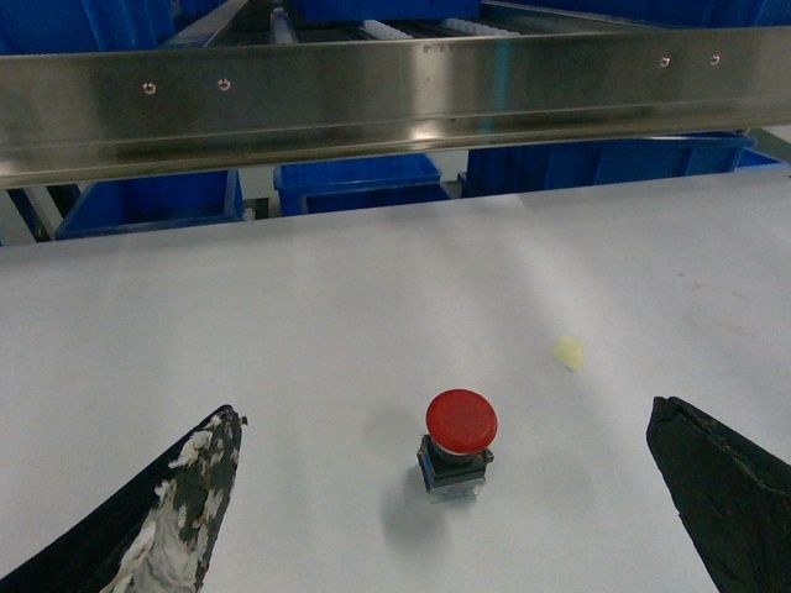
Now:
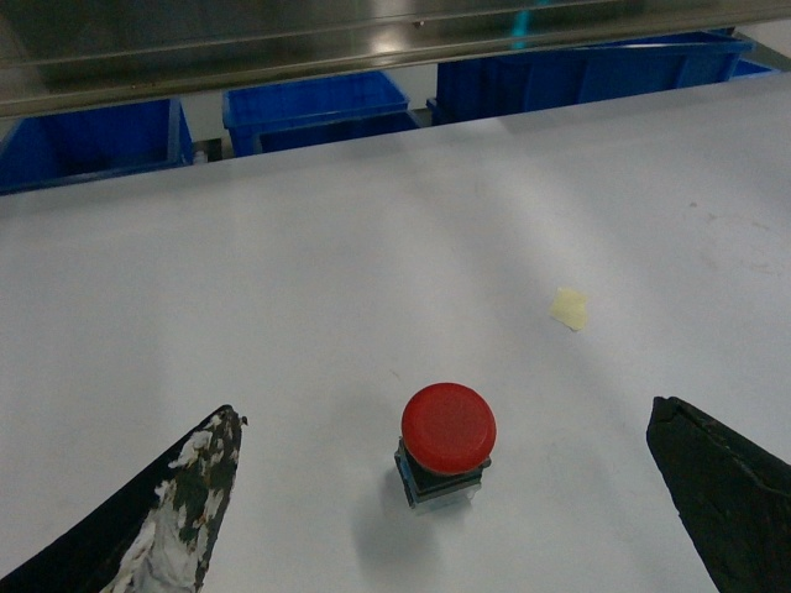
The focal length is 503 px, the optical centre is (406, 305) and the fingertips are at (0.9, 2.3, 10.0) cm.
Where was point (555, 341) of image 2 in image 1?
[554, 377]
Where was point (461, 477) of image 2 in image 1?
[469, 467]
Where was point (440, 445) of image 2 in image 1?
[454, 430]
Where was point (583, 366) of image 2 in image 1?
[578, 398]
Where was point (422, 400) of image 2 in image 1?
[441, 400]
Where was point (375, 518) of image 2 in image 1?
[398, 503]
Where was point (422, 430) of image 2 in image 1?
[441, 420]
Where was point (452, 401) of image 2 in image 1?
[465, 401]
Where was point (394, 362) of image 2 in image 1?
[419, 384]
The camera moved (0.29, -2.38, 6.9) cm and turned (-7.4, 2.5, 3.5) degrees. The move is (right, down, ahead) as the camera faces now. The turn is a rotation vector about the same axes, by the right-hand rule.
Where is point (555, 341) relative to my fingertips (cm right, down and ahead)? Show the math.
In image 1: (554, 377)
Lens distortion: small
With the camera's turn undone = (554, 377) rotated by (7.4, -2.5, -3.5) degrees = (531, 303)
Shift in y = 303 - 341 = -38 px
Pixels from centre = 303 - 305 = -2 px
Depth = (focal length * move down - pixels from centre * move ahead) / shift = (503 * (-2.38) - (-2) * 6.9) / (-38) = (-1197.14 - (-13.8)) / (-38) = -1183.34 / (-38) = 31.1 cm
Right of the camera = (x - centre x) * depth / focal length = (555 - 406) * 31.1 / 503 = 9.2 cm
Down from the camera = (y - centre y) * depth / focal length = (341 - 305) * 31.1 / 503 = 2.2 cm
Offset = (right, down, depth) - fingertips = (9.2, 2.2, 31.1) - (0.9, 2.3, 10.0) = (8.3, -0.1, 21.1) cm
Would the fingertips close on that exact spot? no
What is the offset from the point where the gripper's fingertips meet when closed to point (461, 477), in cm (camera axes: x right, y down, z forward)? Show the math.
In image 1: (469, 467)
Lens distortion: small
With the camera's turn undone = (469, 467) rotated by (7.4, -2.5, -3.5) degrees = (453, 394)
Shift in y = 394 - 477 = -83 px
Pixels from centre = 394 - 305 = 89 px
Depth = (focal length * move down - pixels from centre * move ahead) / shift = (503 * (-2.38) - 89 * 6.9) / (-83) = (-1197.14 - 614.1) / (-83) = -1811.24 / (-83) = 21.8 cm
Right of the camera = (x - centre x) * depth / focal length = (461 - 406) * 21.8 / 503 = 2.4 cm
Down from the camera = (y - centre y) * depth / focal length = (477 - 305) * 21.8 / 503 = 7.5 cm
Offset = (right, down, depth) - fingertips = (2.4, 7.5, 21.8) - (0.9, 2.3, 10.0) = (1.5, 5.2, 11.8) cm
Would the fingertips close on that exact spot? no
